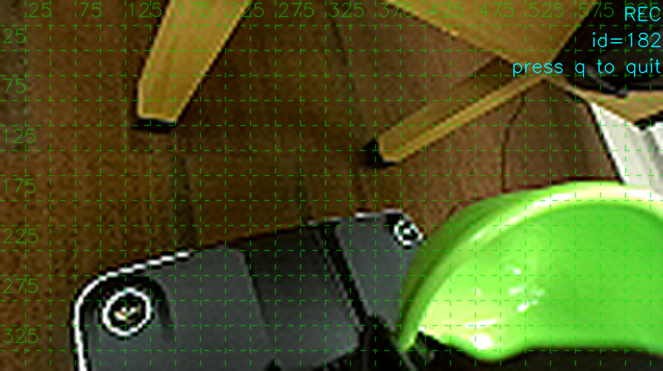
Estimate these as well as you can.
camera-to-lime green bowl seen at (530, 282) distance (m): 0.151
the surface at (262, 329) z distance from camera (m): 0.531
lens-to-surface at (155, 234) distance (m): 0.755
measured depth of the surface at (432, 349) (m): 0.139
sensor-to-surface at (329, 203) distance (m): 1.062
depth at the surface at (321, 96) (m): 1.187
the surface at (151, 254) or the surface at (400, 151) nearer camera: surface at (151, 254)
